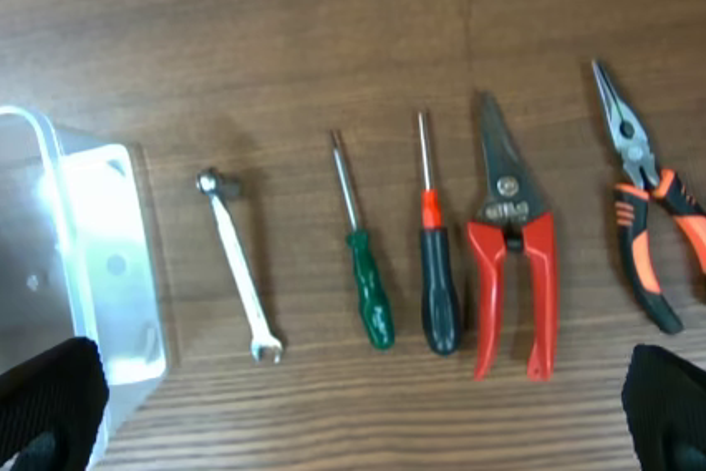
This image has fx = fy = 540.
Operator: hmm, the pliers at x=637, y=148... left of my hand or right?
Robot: right
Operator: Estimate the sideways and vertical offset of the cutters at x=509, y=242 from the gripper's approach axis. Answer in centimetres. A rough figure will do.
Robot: 9 centimetres right, then 10 centimetres down
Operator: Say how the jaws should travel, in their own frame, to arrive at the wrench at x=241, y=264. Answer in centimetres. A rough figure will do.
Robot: 8 centimetres left, then 12 centimetres down, then 21 centimetres forward
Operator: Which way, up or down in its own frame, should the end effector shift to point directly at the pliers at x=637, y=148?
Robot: down
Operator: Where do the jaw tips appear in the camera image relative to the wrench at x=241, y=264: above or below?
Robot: below
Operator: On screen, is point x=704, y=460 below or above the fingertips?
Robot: below
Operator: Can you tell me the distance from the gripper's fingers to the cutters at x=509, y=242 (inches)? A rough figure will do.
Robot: approximately 10 inches
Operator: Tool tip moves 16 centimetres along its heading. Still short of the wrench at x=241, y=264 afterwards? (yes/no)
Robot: yes
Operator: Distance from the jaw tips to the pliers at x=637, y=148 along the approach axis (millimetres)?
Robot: approximately 220 millimetres
